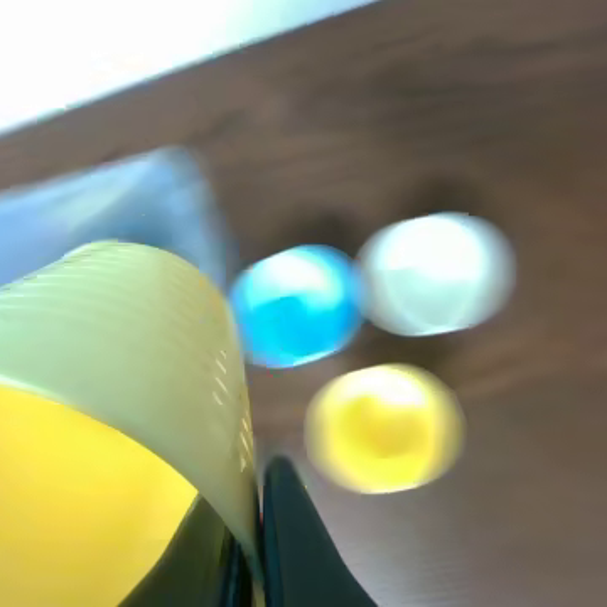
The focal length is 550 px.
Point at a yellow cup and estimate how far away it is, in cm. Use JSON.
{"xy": [381, 418], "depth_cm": 34.8}
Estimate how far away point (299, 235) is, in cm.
45.9
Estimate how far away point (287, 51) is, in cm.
49.5
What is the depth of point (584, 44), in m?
0.425
